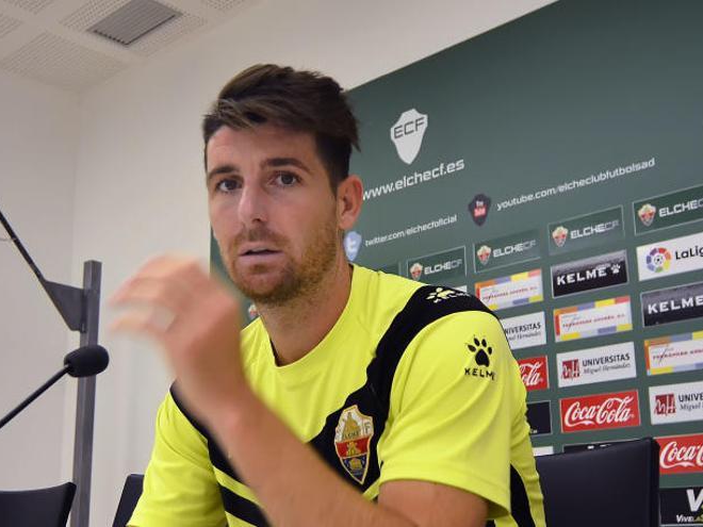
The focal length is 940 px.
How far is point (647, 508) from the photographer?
131 cm

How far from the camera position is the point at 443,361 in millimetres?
1194

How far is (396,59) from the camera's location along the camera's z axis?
3.53 metres

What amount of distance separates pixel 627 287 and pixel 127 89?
2.93 m

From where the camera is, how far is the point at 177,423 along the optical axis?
1.55m

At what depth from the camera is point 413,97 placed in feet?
11.2

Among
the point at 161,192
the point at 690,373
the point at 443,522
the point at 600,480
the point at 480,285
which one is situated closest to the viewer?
the point at 443,522

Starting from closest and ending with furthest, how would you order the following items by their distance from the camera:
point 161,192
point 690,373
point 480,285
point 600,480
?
1. point 600,480
2. point 690,373
3. point 480,285
4. point 161,192

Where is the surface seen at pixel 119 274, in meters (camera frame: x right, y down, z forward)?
(-1.10, 0.05, 4.44)

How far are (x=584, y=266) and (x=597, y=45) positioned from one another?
27.5 inches

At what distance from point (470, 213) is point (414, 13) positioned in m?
0.87

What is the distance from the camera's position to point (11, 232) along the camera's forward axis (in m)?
3.71

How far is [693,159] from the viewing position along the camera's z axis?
264 cm

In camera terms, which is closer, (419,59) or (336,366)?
(336,366)

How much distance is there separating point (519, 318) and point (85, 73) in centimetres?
283

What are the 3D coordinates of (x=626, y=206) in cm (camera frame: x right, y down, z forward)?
(80, -17, 275)

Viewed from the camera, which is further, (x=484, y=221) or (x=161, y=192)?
(x=161, y=192)

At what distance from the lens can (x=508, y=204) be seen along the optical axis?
120 inches

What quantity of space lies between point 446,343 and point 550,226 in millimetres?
1788

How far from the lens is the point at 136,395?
4148 mm

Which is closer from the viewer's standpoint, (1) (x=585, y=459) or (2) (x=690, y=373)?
(1) (x=585, y=459)

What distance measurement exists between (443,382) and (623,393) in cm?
166

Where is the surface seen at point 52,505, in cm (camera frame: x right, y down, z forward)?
(-78, 63, 243)
